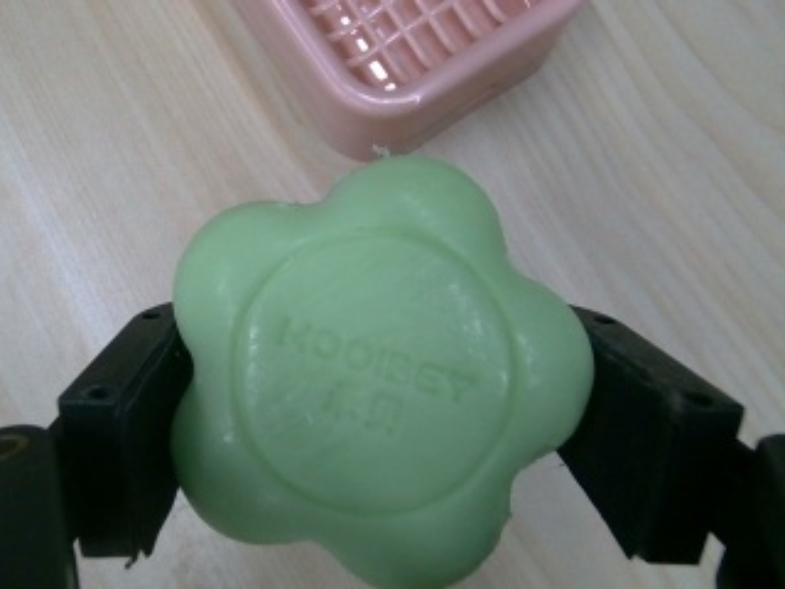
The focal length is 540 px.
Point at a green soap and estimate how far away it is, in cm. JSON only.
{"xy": [393, 366], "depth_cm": 7.0}
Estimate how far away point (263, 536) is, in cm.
7.4
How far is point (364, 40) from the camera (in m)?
0.152
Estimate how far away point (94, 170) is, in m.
0.174
